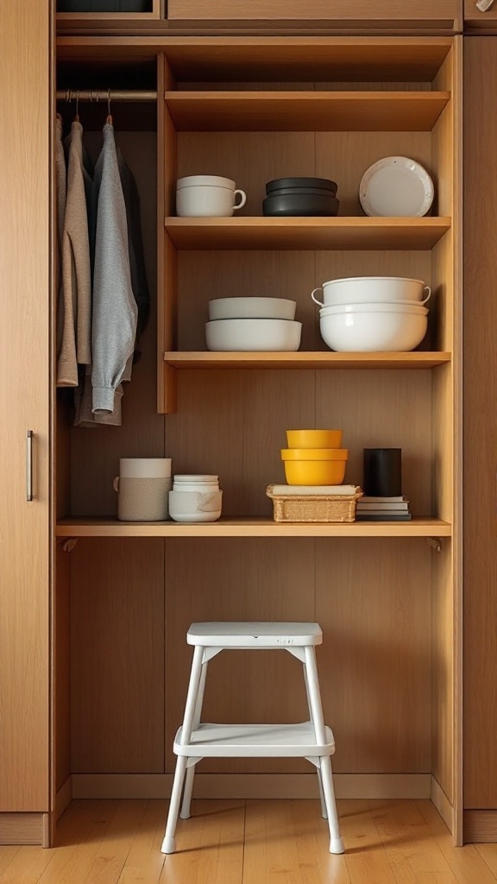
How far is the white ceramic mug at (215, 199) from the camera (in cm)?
268.6
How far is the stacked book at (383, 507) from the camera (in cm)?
277.5
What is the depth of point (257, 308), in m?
2.721
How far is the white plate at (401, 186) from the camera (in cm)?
285.9
